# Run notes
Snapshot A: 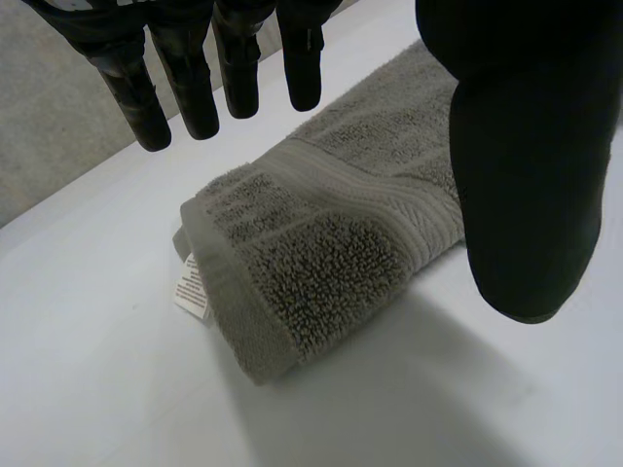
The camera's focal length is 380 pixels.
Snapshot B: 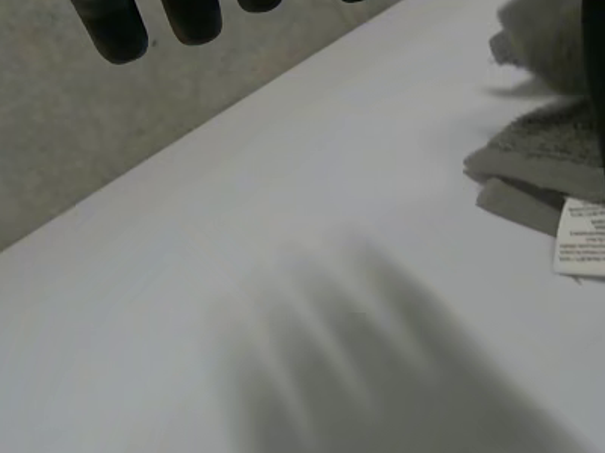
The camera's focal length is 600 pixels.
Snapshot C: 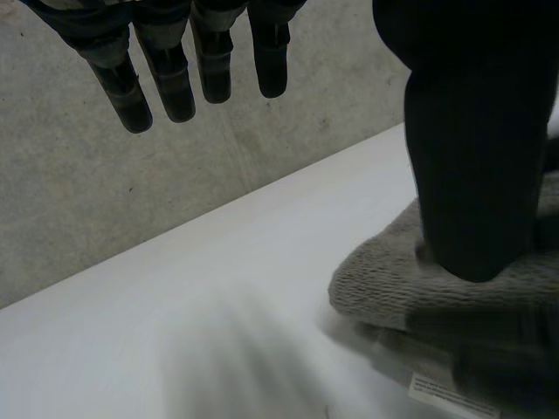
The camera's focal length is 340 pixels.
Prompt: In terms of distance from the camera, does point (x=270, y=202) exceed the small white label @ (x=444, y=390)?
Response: yes

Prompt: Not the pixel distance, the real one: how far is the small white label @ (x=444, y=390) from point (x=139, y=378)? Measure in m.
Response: Looks like 0.237 metres.

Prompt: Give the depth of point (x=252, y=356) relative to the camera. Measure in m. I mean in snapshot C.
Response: Approximately 0.273 metres.

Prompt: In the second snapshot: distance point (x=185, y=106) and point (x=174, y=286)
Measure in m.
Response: Looks like 0.339 metres.

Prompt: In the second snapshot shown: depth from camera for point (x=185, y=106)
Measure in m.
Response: It's roughly 0.668 metres from the lens.

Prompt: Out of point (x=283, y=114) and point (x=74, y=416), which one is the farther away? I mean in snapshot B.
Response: That would be point (x=283, y=114).

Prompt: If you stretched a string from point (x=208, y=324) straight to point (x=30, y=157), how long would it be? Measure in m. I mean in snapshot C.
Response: About 0.443 metres apart.

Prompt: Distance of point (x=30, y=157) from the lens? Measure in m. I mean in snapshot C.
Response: It's 0.547 metres away.

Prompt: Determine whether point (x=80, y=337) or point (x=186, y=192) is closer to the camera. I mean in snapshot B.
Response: Point (x=80, y=337) is closer to the camera.

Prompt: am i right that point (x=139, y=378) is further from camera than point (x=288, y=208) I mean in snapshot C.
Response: no

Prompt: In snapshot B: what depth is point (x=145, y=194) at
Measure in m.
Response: Around 0.567 metres.

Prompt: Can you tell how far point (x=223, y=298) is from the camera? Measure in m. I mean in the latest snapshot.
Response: Roughly 0.368 metres.

